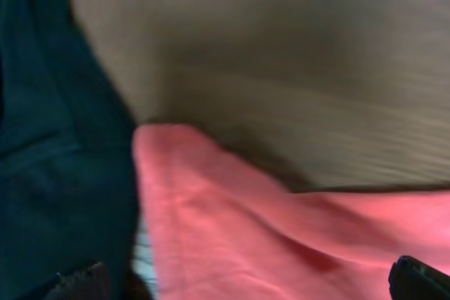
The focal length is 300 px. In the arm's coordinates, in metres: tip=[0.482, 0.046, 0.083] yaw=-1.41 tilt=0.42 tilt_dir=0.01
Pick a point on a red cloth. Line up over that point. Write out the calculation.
Red cloth: at (276, 258)
Where the gripper would land: (239, 215)
Offset right in the picture: about 0.024 m
Offset up in the picture: about -0.028 m
Picture right, in the arm's axes = (cos(yaw), sin(yaw)) = (cos(-1.41), sin(-1.41)) = (0.160, -0.987)
Picture up, in the arm's axes = (-sin(yaw), cos(yaw)) = (0.987, 0.160)
Move = offset right * picture right + offset up * picture up = 0.024 * (0.160, -0.987) + (-0.028) * (0.987, 0.160) = (-0.024, -0.028) m
New position = tip + move = (0.482, 0.046) + (-0.024, -0.028) = (0.458, 0.018) m
Length of the move = sqrt((-0.024)^2 + (-0.028)^2) = 0.037 m
Lined up to begin with (within 0.02 m)? 0.037 >= 0.02, so no
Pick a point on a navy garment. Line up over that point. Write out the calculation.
Navy garment: at (45, 193)
Where the gripper would land: (239, 215)
Offset right in the picture: about -0.109 m
Offset up in the picture: about 0.016 m
Picture right, in the arm's axes = (cos(yaw), sin(yaw)) = (cos(-1.41), sin(-1.41)) = (0.160, -0.987)
Picture up, in the arm's axes = (-sin(yaw), cos(yaw)) = (0.987, 0.160)
Move = offset right * picture right + offset up * picture up = -0.109 * (0.160, -0.987) + 0.016 * (0.987, 0.160) = (-0.002, 0.110) m
New position = tip + move = (0.482, 0.046) + (-0.002, 0.110) = (0.480, 0.156) m
Length of the move = sqrt((-0.002)^2 + 0.110^2) = 0.110 m
Lined up to begin with (within 0.02 m)? 0.110 >= 0.02, so no
